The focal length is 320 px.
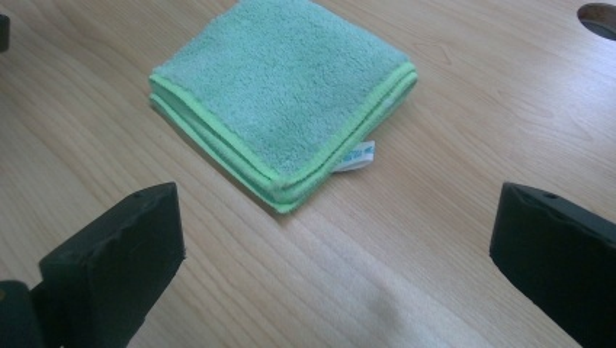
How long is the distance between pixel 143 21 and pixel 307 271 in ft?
0.769

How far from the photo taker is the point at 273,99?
0.181m

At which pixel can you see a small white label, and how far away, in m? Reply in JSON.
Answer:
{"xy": [359, 158], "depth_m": 0.176}

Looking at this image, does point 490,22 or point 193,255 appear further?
point 490,22

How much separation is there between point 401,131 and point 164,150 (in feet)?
0.479

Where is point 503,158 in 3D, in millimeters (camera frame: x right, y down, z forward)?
(118, -10, 188)

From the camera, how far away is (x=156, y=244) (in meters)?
0.075

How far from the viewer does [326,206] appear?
172 millimetres

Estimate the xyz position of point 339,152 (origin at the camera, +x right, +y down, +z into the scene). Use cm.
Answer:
(1.8, -1.2, 17.1)

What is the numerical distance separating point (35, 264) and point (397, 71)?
0.217 m

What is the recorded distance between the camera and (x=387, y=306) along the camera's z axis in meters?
0.148

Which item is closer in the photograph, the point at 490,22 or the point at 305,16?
the point at 305,16

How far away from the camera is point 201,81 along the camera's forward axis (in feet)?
0.605

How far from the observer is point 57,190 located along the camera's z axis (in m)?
0.176

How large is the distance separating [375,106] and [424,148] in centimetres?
4.2

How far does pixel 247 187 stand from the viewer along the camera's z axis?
0.178 meters

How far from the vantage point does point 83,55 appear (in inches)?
9.02

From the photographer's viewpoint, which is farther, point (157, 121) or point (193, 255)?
point (157, 121)
